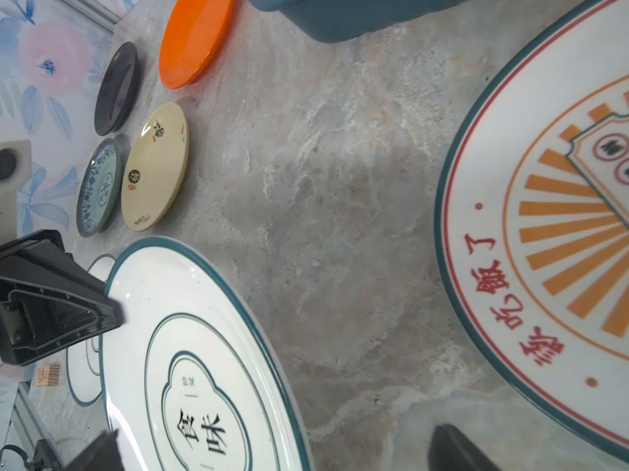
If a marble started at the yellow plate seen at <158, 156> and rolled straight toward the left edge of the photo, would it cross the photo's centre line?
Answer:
no
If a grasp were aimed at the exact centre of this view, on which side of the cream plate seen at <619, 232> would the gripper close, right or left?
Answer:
left
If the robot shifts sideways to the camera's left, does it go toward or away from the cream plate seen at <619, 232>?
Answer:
away from
